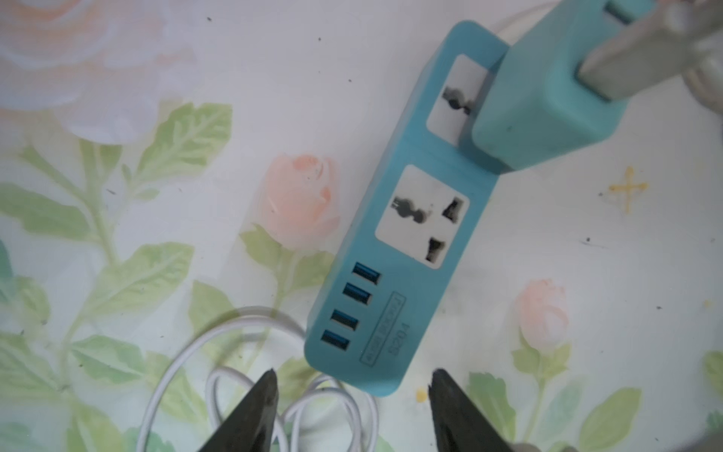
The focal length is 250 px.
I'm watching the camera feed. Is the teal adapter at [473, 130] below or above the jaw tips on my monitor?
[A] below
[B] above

[B]

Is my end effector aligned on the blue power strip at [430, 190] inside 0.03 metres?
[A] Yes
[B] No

[B]

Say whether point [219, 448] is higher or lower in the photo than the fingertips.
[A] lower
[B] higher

[A]

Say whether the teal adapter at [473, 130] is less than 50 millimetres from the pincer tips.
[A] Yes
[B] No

[B]

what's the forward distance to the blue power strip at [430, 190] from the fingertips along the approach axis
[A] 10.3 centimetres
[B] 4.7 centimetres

[B]

